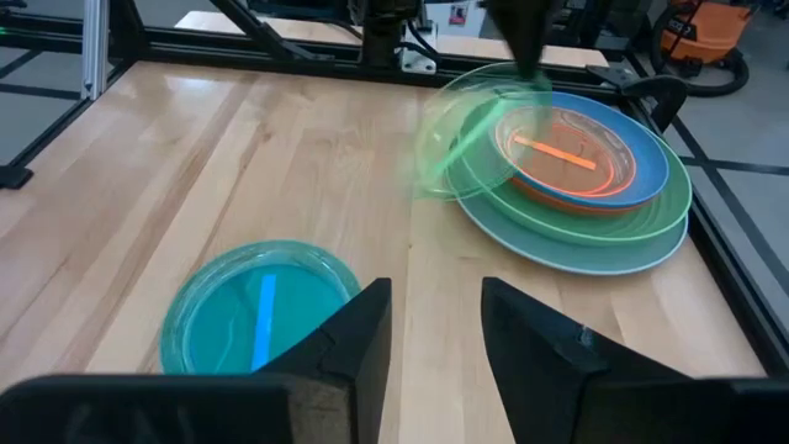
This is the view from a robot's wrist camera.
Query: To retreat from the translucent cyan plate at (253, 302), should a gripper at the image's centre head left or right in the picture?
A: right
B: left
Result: A
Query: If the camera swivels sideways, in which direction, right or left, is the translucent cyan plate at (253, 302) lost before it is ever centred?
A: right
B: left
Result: A
